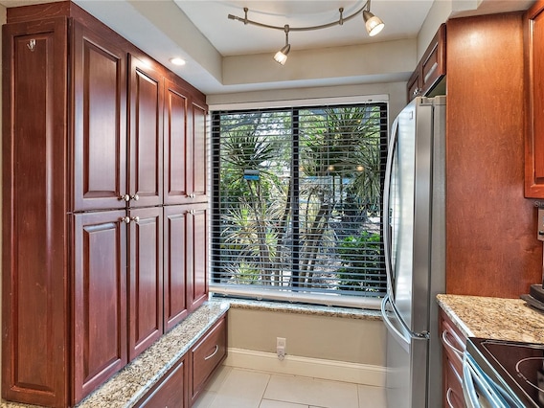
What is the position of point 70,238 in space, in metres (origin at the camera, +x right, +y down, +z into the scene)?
(-0.86, 0.14, 1.35)

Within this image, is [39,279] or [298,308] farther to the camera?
[298,308]

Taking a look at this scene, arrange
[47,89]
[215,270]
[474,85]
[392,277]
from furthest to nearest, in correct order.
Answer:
[215,270] → [392,277] → [474,85] → [47,89]

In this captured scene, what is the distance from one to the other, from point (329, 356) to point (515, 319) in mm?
1499

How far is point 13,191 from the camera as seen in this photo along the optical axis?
1374mm

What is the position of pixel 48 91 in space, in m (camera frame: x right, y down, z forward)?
(-0.94, -0.47, 1.34)

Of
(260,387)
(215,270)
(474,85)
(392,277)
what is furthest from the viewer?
(215,270)

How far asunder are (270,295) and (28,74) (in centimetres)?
217

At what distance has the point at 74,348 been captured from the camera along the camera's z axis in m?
1.36

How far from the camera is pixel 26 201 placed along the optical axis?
53.8 inches

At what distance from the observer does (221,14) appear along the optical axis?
194 centimetres

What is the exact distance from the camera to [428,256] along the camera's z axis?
162 cm

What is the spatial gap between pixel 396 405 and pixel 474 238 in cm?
102

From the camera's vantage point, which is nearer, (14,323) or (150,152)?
(14,323)

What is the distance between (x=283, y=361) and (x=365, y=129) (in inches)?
77.0

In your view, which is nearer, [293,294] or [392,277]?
[392,277]

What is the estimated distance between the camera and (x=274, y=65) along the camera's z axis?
247cm

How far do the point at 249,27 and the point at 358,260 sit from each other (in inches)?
73.4

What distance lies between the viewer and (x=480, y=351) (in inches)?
41.4

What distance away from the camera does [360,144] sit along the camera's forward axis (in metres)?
2.61

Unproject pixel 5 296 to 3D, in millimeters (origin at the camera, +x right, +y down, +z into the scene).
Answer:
(-1159, 401, 1380)

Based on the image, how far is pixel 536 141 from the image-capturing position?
4.85 feet

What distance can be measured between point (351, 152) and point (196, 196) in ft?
4.20
